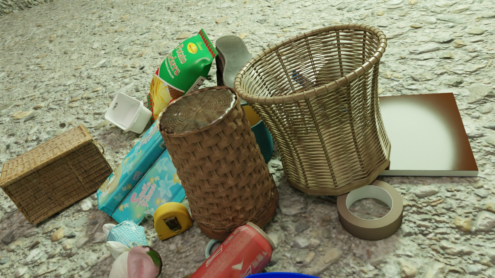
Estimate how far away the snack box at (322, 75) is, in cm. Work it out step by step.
Edge pixels: (294, 91), (353, 65)
Actual span ≈ 14.2 cm
Span in pixels = sqrt((353 - 294)^2 + (91 - 65)^2) = 64 px
Focal length ≈ 350 px
Distance from the camera = focal length * actual span / span in pixels = 350 * 14.2 / 64 = 77.7 cm
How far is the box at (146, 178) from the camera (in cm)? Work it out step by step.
Edge pixels: (161, 136), (99, 210)
Actual span ≈ 18.4 cm
Span in pixels = sqrt((161 - 99)^2 + (210 - 136)^2) = 97 px
Distance from the camera = focal length * actual span / span in pixels = 350 * 18.4 / 97 = 66.4 cm
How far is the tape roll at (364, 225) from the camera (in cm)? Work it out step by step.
Edge pixels: (337, 209), (402, 209)
Actual span ≈ 9.9 cm
Span in pixels = 402 - 337 = 65 px
Distance from the camera = focal length * actual span / span in pixels = 350 * 9.9 / 65 = 53.3 cm
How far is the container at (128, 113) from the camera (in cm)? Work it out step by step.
Edge pixels: (110, 103), (146, 124)
Actual span ≈ 10.5 cm
Span in pixels = sqrt((146 - 110)^2 + (124 - 103)^2) = 42 px
Distance from the camera = focal length * actual span / span in pixels = 350 * 10.5 / 42 = 87.5 cm
